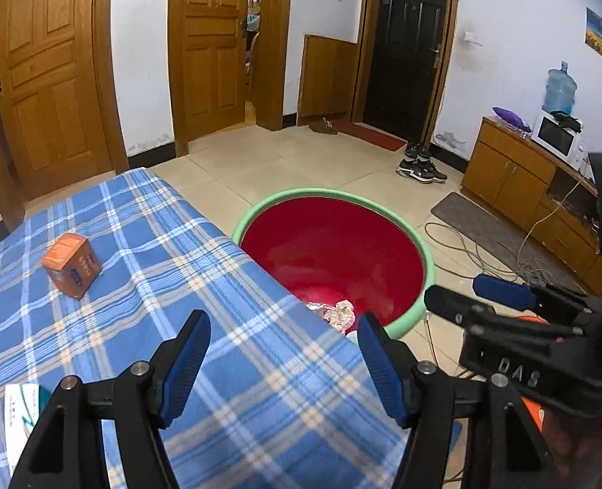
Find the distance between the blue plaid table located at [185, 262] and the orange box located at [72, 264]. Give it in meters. 0.12
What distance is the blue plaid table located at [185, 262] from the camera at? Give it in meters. 0.25
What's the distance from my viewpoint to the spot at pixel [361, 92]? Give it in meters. 2.47
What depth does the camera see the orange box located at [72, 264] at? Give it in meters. 0.18
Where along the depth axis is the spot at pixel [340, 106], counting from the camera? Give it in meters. 2.50
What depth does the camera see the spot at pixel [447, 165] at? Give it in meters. 2.05
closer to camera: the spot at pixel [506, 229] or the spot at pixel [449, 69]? spot at pixel [506, 229]
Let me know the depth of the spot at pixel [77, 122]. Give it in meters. 1.14
